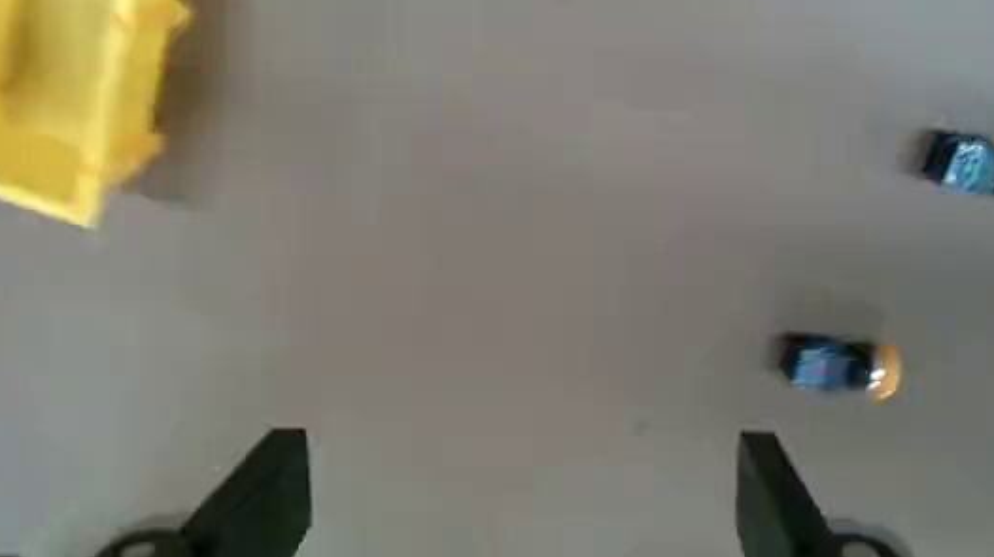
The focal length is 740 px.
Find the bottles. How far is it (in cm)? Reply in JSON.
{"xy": [839, 363], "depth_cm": 54.0}
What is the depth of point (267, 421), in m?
0.559
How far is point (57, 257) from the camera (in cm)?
50.8
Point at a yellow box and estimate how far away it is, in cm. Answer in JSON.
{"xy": [63, 53], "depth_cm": 45.5}
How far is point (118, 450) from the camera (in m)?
0.563
